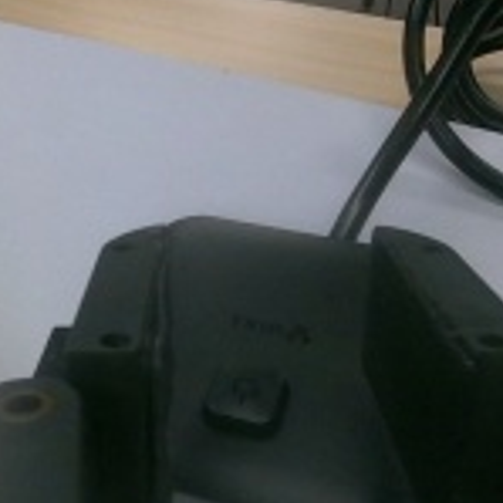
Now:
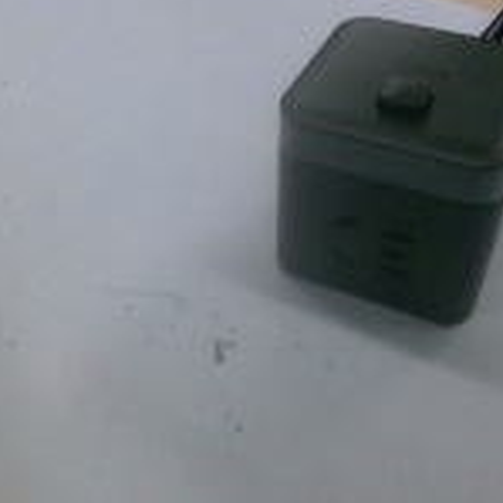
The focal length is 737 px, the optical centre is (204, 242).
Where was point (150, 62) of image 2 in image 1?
out of view
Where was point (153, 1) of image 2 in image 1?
out of view
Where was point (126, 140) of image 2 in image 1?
out of view
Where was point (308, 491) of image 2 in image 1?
out of view
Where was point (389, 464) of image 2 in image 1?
out of view
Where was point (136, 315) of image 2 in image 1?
out of view
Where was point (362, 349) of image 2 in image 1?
out of view
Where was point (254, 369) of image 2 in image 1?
out of view
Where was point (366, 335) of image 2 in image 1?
out of view
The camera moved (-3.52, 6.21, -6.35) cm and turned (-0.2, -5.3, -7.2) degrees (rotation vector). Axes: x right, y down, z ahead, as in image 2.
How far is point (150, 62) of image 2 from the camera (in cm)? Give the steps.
Same point in image 1: out of view, so can't triangulate
Estimated depth ≈ 31.3 cm
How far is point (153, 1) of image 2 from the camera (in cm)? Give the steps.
Same point in image 1: out of view, so can't triangulate
Estimated depth ≈ 35.3 cm
